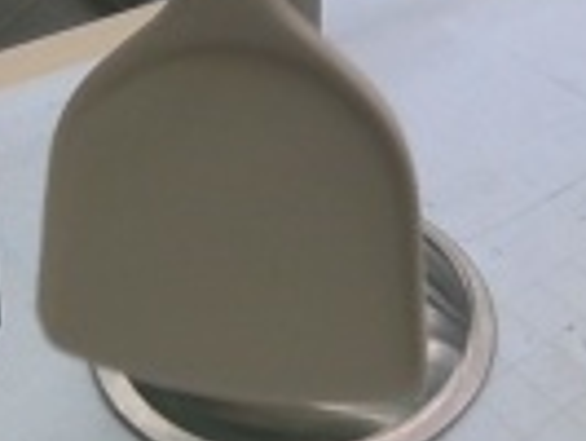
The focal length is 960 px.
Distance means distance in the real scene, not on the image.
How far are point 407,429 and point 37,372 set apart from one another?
0.129m

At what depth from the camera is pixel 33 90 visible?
48.8 cm

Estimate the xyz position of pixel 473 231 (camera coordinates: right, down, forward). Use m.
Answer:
(0.075, 0.004, 0.399)

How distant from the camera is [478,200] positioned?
0.414m

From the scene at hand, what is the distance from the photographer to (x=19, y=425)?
0.327 m

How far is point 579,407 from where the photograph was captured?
0.328 meters

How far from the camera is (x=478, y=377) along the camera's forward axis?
0.337 m

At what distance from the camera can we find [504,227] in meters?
0.402

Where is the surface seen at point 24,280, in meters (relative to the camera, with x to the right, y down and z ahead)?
(-0.104, 0.022, 0.380)

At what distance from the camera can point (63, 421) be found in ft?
1.073

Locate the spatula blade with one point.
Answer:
(235,222)

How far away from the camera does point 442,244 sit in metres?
0.388
